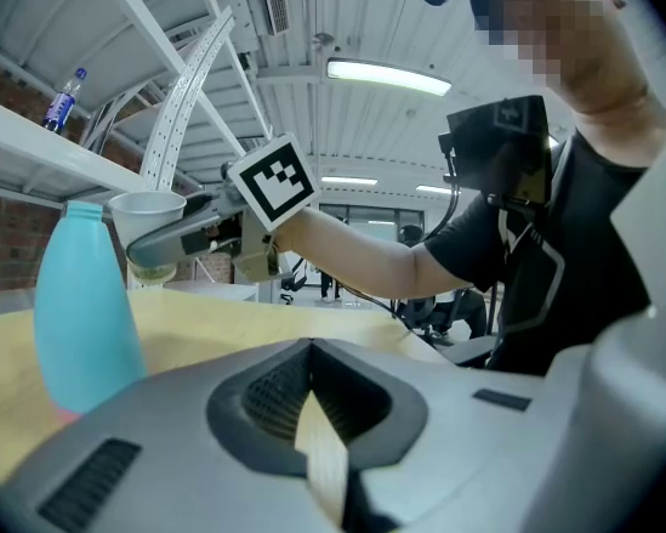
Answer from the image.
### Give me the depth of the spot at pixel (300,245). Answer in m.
Depth: 0.232 m.

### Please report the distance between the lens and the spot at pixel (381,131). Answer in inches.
Roughly 95.8 in from the viewpoint.

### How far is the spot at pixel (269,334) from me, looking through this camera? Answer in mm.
Approximately 254 mm.

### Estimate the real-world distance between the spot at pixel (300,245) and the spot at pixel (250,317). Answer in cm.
About 18.2 cm apart.

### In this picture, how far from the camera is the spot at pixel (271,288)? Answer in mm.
Around 2139 mm.

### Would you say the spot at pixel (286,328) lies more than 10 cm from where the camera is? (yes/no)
Yes.

